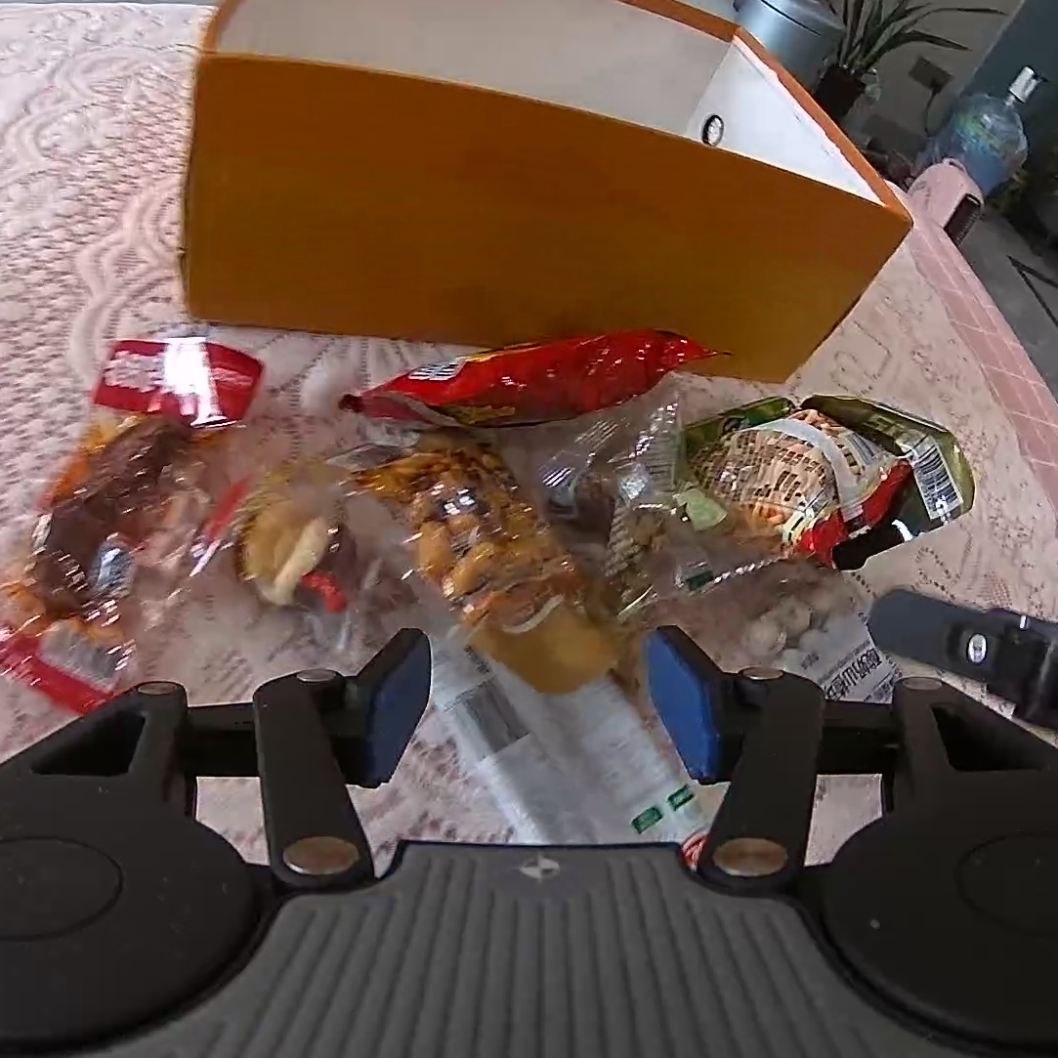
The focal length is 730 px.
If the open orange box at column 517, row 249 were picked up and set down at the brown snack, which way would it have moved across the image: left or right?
Left
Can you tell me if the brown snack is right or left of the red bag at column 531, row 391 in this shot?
Left
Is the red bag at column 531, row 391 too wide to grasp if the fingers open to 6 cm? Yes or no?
No
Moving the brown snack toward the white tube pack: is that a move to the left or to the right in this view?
Right
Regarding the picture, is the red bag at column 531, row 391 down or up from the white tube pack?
Up
